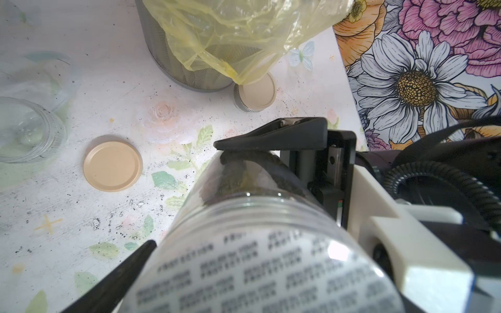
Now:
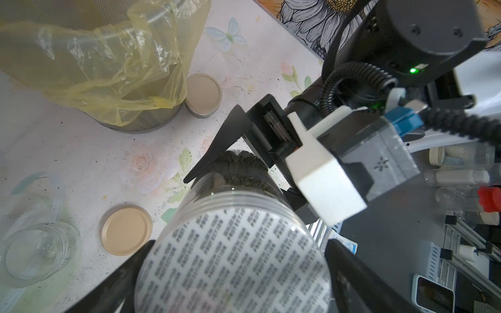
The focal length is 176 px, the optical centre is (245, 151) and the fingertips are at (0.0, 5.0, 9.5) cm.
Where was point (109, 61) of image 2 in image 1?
[244, 1]
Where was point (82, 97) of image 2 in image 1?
[176, 16]
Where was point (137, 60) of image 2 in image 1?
[266, 20]
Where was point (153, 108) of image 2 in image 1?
[223, 72]
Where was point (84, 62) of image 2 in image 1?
out of view
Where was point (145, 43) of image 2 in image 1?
[289, 10]
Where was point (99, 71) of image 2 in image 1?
[227, 2]
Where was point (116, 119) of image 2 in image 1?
[189, 60]
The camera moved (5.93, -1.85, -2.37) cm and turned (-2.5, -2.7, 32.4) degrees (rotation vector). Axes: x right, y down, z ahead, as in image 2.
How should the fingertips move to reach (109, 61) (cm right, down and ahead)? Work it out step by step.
Same point in image 1: (244, 1)
Lens distortion: small
Without the rotation = (244, 1) rotated by (2.5, 2.7, -32.4) degrees = (167, 12)
Parallax in x = 167 - 109 = 58 px
Pixels from centre = 167 - 245 = -78 px
Depth = (focal length * move right - pixels from centre * move ahead) / parallax = (176 * 5.93 - (-78) * (-2.37)) / 58 = (1043.68 - 184.86) / 58 = 858.82 / 58 = 14.8 cm
Right of the camera ≈ -11.4 cm
Down from the camera ≈ -7.0 cm
From the fingertips = (right, down, depth) - fingertips = (-11.4, -7.0, 14.8) - (0.0, 5.0, 9.5) = (-11.4, -12.0, 5.3) cm
Between the fingers? no
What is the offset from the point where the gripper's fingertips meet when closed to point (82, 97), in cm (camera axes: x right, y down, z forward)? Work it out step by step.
Same point in image 1: (176, 16)
Lens distortion: small, but non-square pixels can throw off triangulation
Depth ≈ 16.8 cm
Right of the camera ≈ -15.5 cm
Down from the camera ≈ -4.9 cm
From the fingertips = (right, down, depth) - fingertips = (-15.5, -4.9, 16.8) - (0.0, 5.0, 9.5) = (-15.5, -9.9, 7.3) cm
Between the fingers? no
